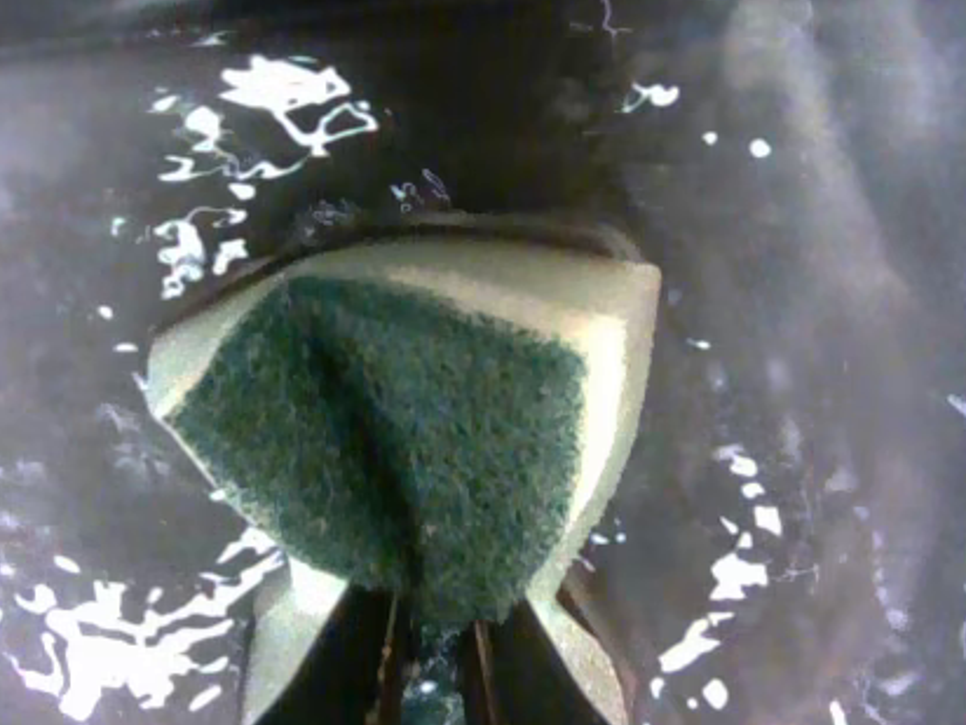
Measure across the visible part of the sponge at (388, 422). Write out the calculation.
Actual span ≈ 3.7 cm
Endpoints: (363, 584), (418, 241)
Apparent span = sqrt((418 - 363)^2 + (584 - 241)^2) = 347 px
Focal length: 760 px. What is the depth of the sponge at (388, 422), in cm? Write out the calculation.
Depth = focal length * actual span / apparent span = 760 * 3.7 / 347 = 8.1 cm
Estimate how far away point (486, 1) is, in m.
0.08
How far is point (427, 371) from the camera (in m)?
0.07
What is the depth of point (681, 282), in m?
0.09
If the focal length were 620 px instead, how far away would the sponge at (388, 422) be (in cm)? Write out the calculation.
Depth = focal length * actual span / apparent span = 620 * 3.7 / 347 = 6.6 cm
